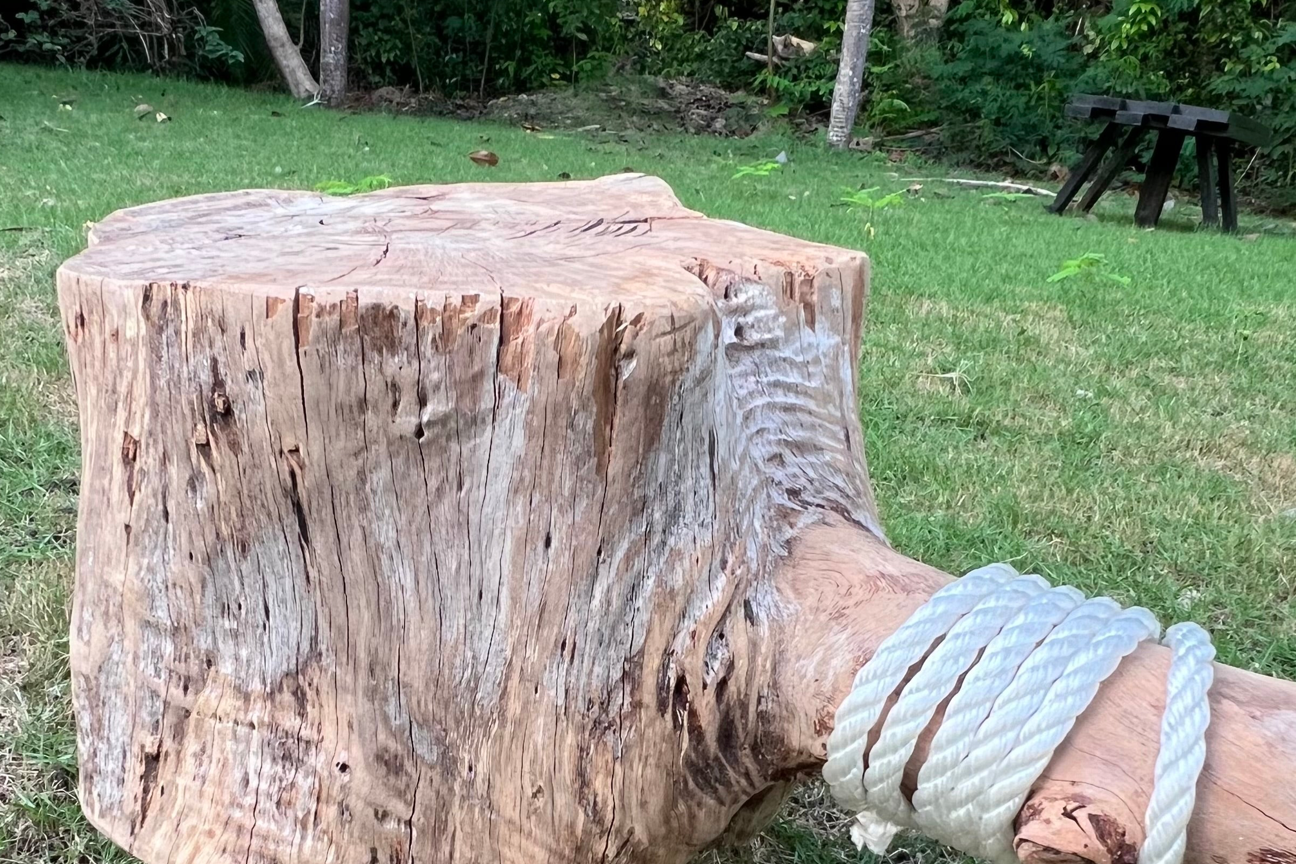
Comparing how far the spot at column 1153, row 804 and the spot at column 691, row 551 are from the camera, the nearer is the spot at column 1153, row 804.
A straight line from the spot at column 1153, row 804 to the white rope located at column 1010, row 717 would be 3.4 in long.
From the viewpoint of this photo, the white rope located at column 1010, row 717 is 35.3 in away.
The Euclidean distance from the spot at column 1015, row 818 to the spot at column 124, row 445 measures 22.9 in.
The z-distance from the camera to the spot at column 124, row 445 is 40.5 in.
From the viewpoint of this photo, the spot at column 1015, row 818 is 35.5 in away.
